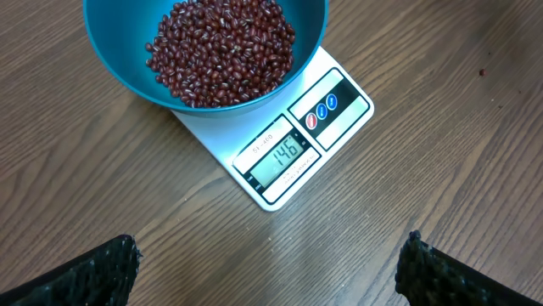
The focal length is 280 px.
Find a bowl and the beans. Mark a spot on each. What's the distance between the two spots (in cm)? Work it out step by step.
Bowl: at (110, 59), depth ≈ 18.6 cm
Beans: at (222, 47), depth ≈ 23.1 cm
Difference in the image plane ≈ 7.3 cm
Depth difference = 23.1 - 18.6 = 4.5 cm
Distance = √(difference in the image plane² + depth difference²) = √(7.3² + 4.5²) = 8.6 cm
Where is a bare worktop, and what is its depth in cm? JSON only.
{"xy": [475, 153], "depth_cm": 29.3}
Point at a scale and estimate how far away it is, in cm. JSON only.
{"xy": [275, 195], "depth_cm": 25.3}
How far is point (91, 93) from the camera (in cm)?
27.7
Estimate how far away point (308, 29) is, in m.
0.223
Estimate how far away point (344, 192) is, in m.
0.274
